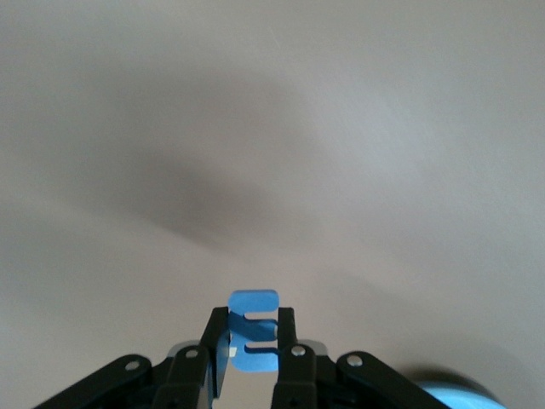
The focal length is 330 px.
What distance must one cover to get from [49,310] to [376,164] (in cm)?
30.3

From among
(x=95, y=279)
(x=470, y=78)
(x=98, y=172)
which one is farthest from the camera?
(x=95, y=279)

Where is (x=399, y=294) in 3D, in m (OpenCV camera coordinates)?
(0.105, 0.074, 0.275)

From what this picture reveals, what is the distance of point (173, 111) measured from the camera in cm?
23.7

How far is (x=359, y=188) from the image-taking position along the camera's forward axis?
0.250 metres

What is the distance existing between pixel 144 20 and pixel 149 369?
0.710 ft

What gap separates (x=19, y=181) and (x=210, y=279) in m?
0.168

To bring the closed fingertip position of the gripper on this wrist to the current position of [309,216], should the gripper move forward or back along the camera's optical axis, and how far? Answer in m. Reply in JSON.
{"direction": "forward", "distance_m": 0.093}

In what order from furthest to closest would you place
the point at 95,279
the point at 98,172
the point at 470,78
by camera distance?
the point at 95,279
the point at 98,172
the point at 470,78

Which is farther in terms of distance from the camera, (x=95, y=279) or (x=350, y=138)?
(x=95, y=279)

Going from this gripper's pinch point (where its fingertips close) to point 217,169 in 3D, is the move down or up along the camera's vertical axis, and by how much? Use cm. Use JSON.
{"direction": "up", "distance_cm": 8.7}

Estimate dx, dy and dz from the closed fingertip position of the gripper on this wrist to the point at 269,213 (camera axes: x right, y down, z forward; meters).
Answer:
(0.007, -0.054, 0.093)

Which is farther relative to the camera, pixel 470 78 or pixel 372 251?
pixel 372 251

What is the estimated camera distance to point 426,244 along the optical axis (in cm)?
26.2

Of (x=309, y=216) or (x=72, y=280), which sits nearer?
(x=309, y=216)

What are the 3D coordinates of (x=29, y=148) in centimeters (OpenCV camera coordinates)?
(-18.5, -4.3, 24.7)

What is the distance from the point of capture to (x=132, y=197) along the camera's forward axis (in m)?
0.256

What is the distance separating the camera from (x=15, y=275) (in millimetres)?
278

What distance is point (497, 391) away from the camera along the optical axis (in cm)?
30.1

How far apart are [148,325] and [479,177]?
0.976 feet

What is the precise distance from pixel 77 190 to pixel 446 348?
338 millimetres

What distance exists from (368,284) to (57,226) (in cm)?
25.8

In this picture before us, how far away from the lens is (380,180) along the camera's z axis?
24.8 cm

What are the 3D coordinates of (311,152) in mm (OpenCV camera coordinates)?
(27, -39, 243)

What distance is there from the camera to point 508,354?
0.951 feet

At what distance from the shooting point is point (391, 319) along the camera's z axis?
0.282 m

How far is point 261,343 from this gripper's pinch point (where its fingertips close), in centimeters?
8.2
